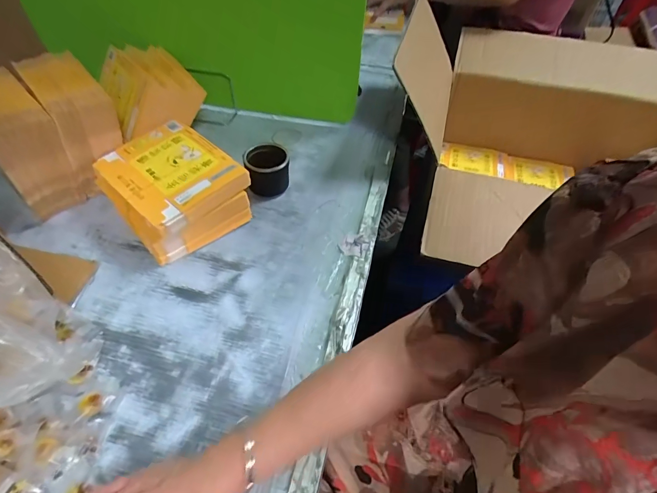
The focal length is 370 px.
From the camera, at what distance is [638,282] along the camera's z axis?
172 millimetres

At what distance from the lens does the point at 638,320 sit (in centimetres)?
17.5

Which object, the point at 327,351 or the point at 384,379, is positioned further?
the point at 327,351

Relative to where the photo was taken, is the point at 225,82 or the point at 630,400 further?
the point at 225,82

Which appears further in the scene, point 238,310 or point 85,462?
point 238,310

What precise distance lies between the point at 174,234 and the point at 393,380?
316 millimetres

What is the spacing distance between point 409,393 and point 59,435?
1.052 feet

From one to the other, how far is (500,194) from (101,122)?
575mm

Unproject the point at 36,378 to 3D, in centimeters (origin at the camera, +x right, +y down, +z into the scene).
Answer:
(-22.2, 10.1, 28.2)

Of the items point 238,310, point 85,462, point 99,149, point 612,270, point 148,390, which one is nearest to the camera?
point 612,270

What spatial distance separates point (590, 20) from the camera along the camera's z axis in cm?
148.3

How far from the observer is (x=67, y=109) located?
0.459 meters

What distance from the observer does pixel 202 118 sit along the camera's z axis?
0.670 meters

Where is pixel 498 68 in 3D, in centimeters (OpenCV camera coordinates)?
(36.0, -37.6, 78.5)

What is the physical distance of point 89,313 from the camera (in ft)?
1.412

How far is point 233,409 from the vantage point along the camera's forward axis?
37.3cm

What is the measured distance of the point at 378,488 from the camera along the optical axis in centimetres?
40.4

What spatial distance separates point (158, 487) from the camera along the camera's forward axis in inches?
11.67

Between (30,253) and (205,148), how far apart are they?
0.258 meters

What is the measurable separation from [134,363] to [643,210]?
447mm

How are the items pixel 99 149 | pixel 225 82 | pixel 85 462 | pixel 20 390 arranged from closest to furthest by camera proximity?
1. pixel 20 390
2. pixel 85 462
3. pixel 99 149
4. pixel 225 82

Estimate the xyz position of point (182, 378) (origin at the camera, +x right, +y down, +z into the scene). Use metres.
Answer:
(-0.154, 0.139, 0.390)

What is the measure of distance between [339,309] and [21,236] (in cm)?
43.5
